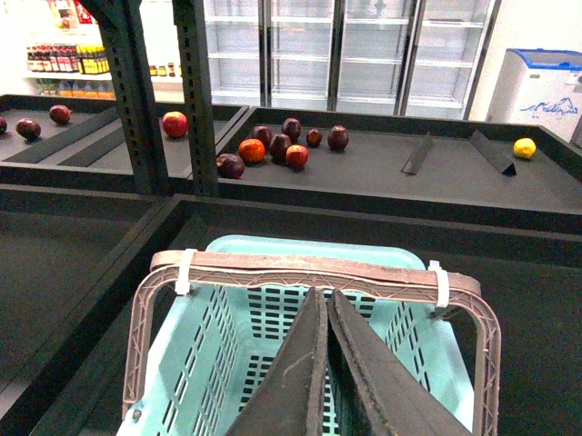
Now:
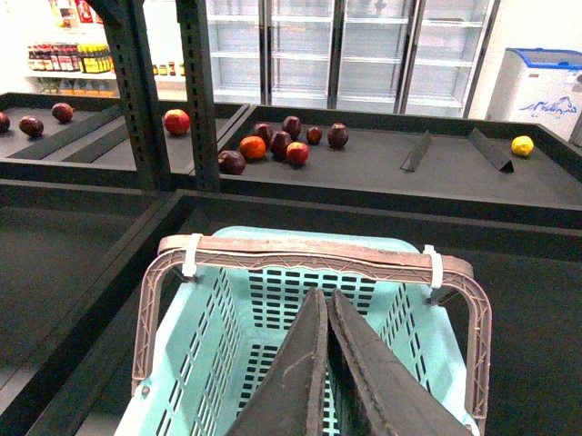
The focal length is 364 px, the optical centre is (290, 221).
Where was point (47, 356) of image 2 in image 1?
[39, 370]
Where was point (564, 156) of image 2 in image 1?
[566, 158]
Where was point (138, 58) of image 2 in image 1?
[135, 61]
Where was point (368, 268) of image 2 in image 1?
[371, 286]
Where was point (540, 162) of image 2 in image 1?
[543, 164]
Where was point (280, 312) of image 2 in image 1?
[279, 323]
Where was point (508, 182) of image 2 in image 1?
[511, 185]
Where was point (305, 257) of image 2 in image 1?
[304, 274]
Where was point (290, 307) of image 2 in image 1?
[289, 317]
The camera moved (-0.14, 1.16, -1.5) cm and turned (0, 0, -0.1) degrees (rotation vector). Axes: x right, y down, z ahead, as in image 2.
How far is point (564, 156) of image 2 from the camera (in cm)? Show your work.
In image 1: (566, 158)
Lens distortion: small
Without the rotation = (566, 158) rotated by (0, 0, 0.1) degrees = (566, 158)
Parallax in x = 566 - 564 = 2 px, too small to triangulate
Estimated depth ≈ 124.0 cm
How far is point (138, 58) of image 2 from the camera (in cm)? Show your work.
In image 1: (135, 61)
Lens distortion: small
Without the rotation = (135, 61) rotated by (0, 0, 0.1) degrees = (135, 61)
Parallax in x = 135 - 138 = -3 px, too small to triangulate
Estimated depth ≈ 76.5 cm
